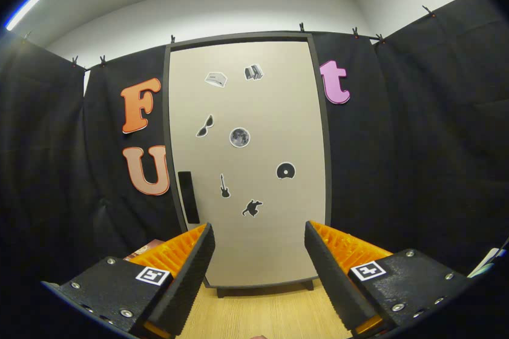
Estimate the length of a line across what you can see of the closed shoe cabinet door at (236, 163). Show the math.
Real span ~ 38.1 cm
Opposite edges: (173, 169), (330, 156)
Span in pixels = sqrt((330 - 173)**2 + (169 - 156)**2) = 158 px
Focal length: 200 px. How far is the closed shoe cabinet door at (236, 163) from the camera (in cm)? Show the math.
Distance from the camera = focal length * real span / span in pixels = 200 * 38.1 / 158 = 48.2 cm
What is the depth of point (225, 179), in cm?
45.6
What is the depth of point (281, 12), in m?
1.267
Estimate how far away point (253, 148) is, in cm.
46.1
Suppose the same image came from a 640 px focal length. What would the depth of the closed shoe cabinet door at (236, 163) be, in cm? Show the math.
Distance from the camera = focal length * real span / span in pixels = 640 * 38.1 / 158 = 154.3 cm
